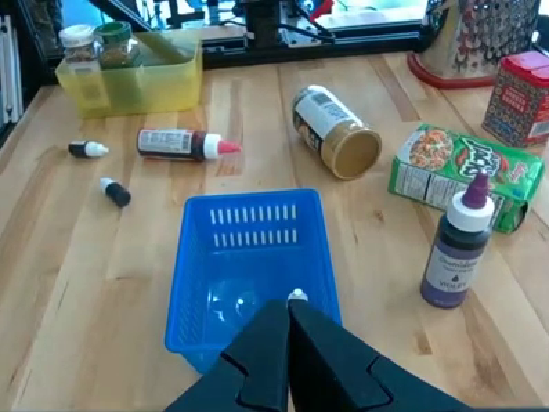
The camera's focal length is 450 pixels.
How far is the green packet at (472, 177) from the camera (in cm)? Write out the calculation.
Actual span ~ 12.2 cm
Edges: (398, 151), (531, 198)
Span in pixels = sqrt((531 - 398)**2 + (198 - 151)**2) = 141 px
Distance from the camera = focal length * actual span / span in pixels = 450 * 12.2 / 141 = 38.9 cm
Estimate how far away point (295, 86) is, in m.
0.639
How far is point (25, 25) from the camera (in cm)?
64.4
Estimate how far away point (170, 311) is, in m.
0.302
